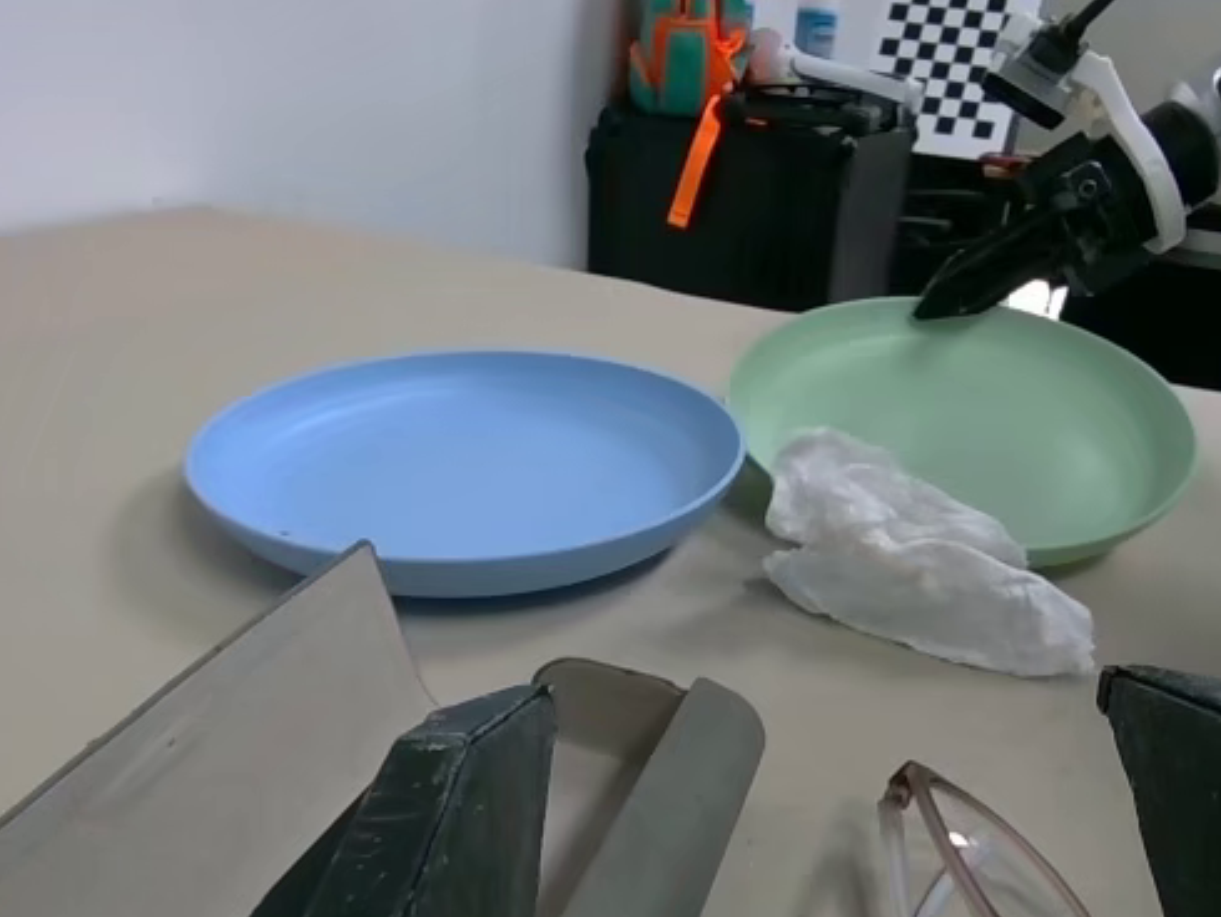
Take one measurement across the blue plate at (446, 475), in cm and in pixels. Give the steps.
Physical span ≈ 18.1 cm
Opposite edges: (188, 475), (733, 475)
Apparent span = 733 - 188 = 545 px
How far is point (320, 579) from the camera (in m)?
0.187
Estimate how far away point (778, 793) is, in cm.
24.1
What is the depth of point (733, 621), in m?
0.310
